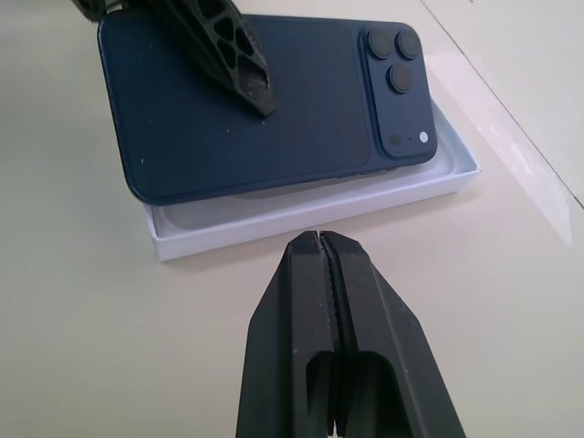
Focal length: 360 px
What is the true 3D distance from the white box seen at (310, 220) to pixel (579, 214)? roughly 19.7 cm
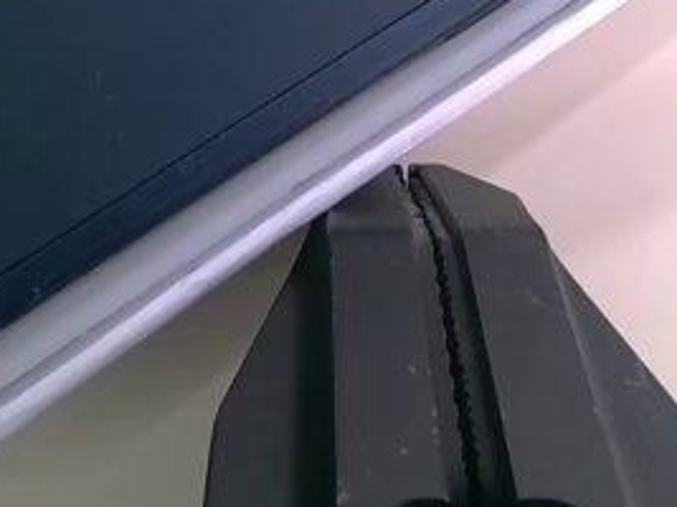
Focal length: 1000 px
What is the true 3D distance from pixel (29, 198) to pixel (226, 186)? roughly 1.6 cm
